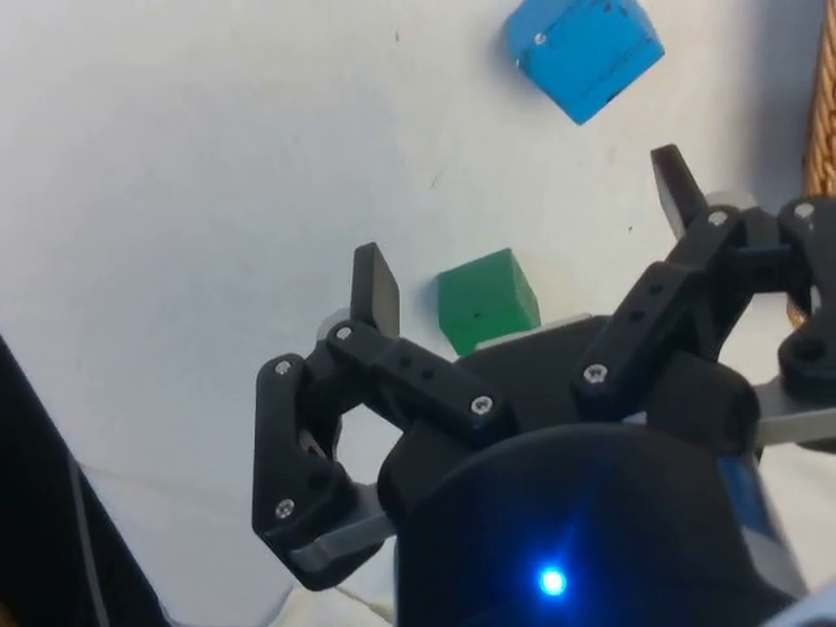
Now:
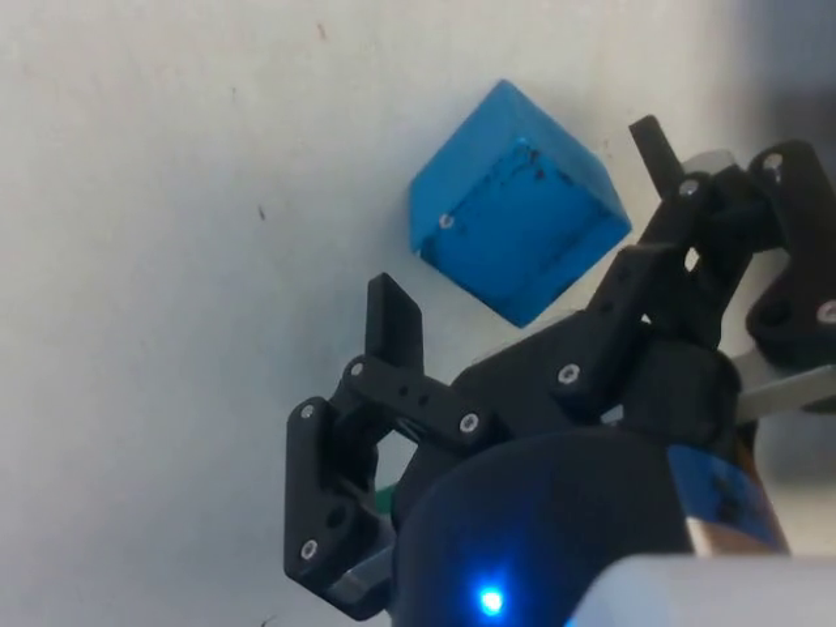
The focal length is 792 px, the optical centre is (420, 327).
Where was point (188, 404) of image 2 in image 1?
[321, 187]
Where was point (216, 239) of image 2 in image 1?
[361, 55]
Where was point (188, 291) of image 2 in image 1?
[335, 95]
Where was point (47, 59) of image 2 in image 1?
out of view
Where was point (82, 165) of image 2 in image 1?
out of view
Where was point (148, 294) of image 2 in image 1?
[306, 95]
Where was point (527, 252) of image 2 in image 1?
[592, 65]
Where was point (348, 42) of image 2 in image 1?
out of view
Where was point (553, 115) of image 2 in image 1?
out of view
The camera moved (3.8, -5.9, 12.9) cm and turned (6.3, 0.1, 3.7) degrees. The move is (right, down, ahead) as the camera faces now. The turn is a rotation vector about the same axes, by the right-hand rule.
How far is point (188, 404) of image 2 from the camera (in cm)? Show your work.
Match in image 1: (321, 187)
Lens distortion: small
Without the rotation = (321, 187) rotated by (-6.3, -0.1, -3.7) degrees = (315, 282)
Shift in x = 315 - 188 = 127 px
Pixels from centre = 315 - 420 = -105 px
Depth = (focal length * move right - pixels from centre * move ahead) / shift = (792 * 3.8 - (-105) * 12.9) / 127 = (3009.6 - (-1354.5)) / 127 = 4364.1 / 127 = 34.4 cm
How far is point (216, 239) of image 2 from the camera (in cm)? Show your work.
Match in image 1: (361, 55)
Lens distortion: small
Without the rotation = (361, 55) rotated by (-6.3, -0.1, -3.7) degrees = (347, 153)
Shift in x = 347 - 216 = 131 px
Pixels from centre = 347 - 420 = -73 px
Depth = (focal length * move right - pixels from centre * move ahead) / shift = (792 * 3.8 - (-73) * 12.9) / 131 = (3009.6 - (-941.7)) / 131 = 3951.3 / 131 = 30.2 cm
